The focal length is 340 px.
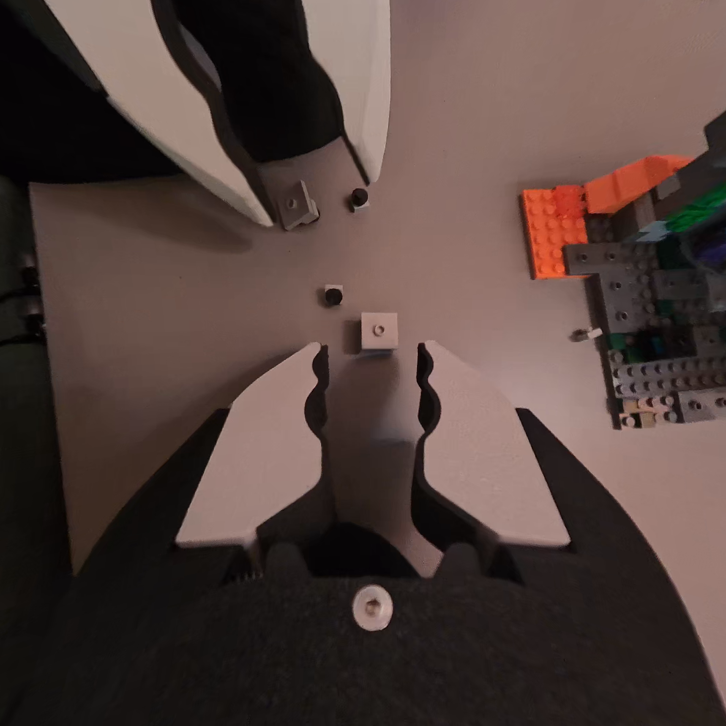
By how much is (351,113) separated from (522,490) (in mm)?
114

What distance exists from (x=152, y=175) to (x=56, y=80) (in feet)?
0.139

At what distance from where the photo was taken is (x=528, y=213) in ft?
0.578

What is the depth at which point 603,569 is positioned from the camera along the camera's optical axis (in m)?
0.056

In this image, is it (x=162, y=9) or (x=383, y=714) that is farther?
(x=162, y=9)

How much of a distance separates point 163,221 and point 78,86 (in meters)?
0.055

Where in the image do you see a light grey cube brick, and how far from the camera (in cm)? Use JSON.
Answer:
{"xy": [378, 331], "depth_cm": 15.0}

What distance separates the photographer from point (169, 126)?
0.103m

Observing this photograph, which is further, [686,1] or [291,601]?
[686,1]

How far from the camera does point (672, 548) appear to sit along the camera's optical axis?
0.532 ft

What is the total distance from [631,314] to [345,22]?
175mm

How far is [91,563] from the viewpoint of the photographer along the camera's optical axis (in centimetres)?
5.9

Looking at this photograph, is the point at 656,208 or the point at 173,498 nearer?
the point at 173,498

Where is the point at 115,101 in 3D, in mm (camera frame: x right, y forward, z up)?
(-68, 98, 72)

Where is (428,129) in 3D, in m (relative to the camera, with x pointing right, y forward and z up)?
(0.036, 0.181, 0.123)

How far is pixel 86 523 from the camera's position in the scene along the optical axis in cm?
13.9

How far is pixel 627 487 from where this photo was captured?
0.164 m

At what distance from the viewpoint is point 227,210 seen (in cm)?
16.4
